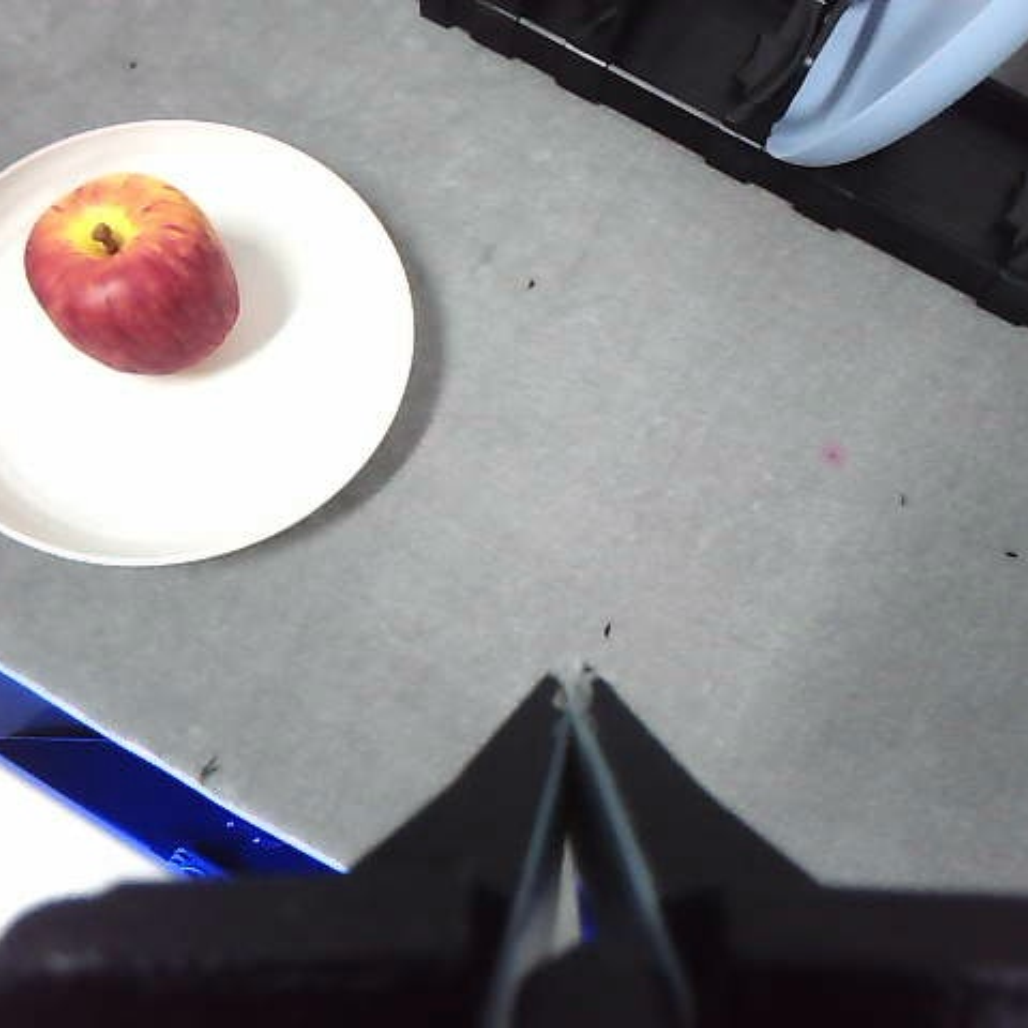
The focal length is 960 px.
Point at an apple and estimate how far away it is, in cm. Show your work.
Location: (125, 258)
Opposite edges: (58, 327), (211, 225)
Apparent size = √((211 − 58)² + (327 − 225)²) = 184 px
Actual size ≈ 6.7 cm
Depth = focal length × actual size / apparent size = 960 × 6.7 / 184 = 35.0 cm
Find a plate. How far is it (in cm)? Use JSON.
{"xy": [101, 465], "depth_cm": 39.4}
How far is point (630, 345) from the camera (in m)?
0.443
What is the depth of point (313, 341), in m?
0.424
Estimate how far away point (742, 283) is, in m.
0.461
